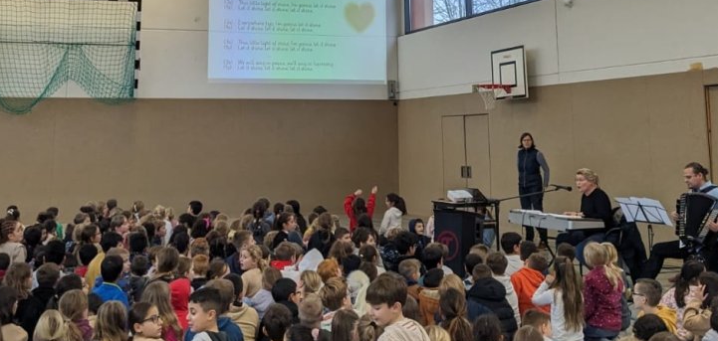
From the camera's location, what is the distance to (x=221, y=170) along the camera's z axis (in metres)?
11.7

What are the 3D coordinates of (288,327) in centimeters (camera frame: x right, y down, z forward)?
(-32, 71, 287)

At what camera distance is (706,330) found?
3528 mm

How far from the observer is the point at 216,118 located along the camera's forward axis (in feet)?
38.3

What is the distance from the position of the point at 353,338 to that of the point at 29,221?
9796 millimetres

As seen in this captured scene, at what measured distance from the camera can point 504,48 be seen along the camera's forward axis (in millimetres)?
10260

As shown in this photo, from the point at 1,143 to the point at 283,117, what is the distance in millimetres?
4805

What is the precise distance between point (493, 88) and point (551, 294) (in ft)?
20.1

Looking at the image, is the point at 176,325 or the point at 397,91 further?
the point at 397,91

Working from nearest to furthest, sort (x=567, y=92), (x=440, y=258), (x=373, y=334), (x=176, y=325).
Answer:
(x=373, y=334), (x=176, y=325), (x=440, y=258), (x=567, y=92)

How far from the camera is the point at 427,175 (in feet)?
39.1

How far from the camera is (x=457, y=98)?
1115 cm

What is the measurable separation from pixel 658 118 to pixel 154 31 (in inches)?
328

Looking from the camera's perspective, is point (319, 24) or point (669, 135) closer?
point (669, 135)

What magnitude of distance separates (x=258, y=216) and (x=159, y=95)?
5.03m

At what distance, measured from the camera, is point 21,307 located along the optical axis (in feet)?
12.2

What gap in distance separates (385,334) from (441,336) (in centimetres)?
50

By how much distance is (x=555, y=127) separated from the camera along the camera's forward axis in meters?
9.61

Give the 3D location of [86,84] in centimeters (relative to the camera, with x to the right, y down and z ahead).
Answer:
(-473, -150, 1108)

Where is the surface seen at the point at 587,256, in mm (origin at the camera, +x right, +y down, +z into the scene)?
(1619, 615, 4492)

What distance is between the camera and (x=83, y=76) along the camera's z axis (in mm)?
11057

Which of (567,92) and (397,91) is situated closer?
(567,92)

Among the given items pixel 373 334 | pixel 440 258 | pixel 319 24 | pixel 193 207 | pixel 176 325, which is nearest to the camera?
pixel 373 334
